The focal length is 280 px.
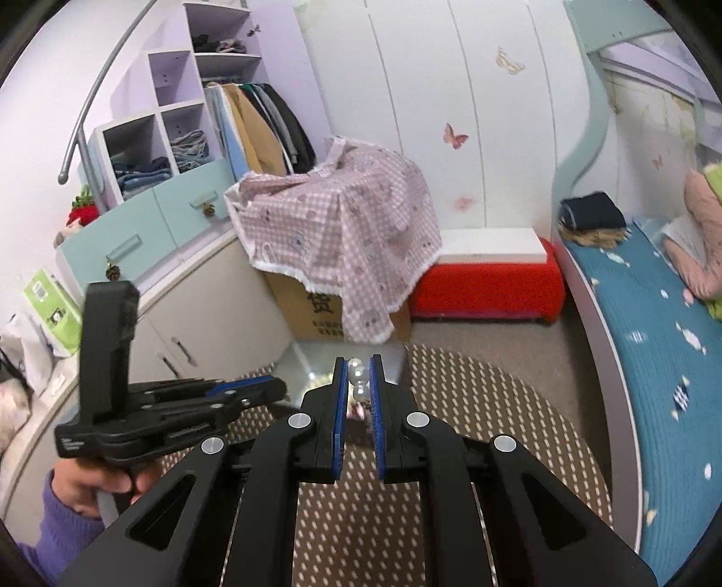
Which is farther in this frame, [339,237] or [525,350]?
[525,350]

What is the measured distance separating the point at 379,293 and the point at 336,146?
2.750 ft

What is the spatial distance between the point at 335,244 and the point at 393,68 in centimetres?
102.0

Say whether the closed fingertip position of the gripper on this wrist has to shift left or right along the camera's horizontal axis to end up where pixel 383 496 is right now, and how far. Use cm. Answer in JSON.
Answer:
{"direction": "right", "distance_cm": 2.5}

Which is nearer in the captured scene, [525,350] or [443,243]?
[525,350]

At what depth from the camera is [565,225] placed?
99.7 cm

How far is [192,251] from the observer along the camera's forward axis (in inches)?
34.95

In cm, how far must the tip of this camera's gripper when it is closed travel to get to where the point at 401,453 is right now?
6.3

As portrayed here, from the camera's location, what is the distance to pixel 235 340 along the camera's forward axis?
0.97m

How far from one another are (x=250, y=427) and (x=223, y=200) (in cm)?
95.0

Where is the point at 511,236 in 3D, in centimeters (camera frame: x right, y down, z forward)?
(77.8, -32.4, 122.1)

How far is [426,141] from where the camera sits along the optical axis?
1203mm

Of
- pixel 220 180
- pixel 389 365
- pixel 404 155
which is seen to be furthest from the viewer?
pixel 404 155

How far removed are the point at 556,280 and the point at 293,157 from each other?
4.459ft

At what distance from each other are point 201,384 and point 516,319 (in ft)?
4.76

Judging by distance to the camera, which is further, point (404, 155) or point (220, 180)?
point (404, 155)

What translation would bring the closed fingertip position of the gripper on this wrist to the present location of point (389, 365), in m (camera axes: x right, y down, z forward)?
(0.032, 0.027, 0.144)

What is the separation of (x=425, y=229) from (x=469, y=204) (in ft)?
1.15

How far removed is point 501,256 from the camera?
1.12 metres

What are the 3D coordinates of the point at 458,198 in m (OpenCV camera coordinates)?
(0.540, -0.537, 1.327)

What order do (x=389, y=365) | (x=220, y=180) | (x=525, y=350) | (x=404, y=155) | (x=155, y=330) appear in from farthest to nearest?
(x=404, y=155) > (x=525, y=350) > (x=220, y=180) > (x=155, y=330) > (x=389, y=365)

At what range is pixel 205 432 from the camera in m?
0.12

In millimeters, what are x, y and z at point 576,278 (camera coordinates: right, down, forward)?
(914, -94, 888)

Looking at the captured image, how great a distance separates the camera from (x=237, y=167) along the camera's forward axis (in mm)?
973

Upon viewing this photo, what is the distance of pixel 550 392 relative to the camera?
0.90m

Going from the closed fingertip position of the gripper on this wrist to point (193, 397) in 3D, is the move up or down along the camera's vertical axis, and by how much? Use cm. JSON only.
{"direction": "down", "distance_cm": 4.3}

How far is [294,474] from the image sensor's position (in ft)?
0.20
